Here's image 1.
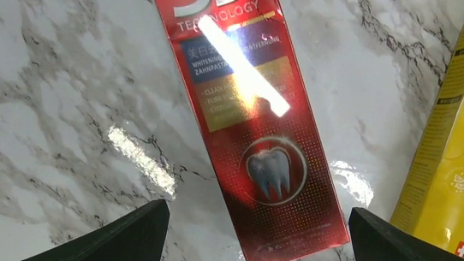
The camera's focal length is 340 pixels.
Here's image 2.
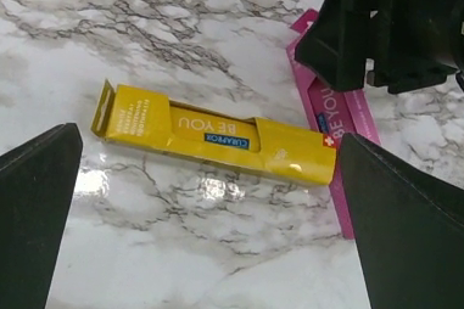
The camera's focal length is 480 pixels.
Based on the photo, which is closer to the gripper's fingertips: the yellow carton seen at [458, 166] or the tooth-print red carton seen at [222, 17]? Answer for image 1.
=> tooth-print red carton
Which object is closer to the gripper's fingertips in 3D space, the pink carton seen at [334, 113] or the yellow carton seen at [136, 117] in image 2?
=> yellow carton
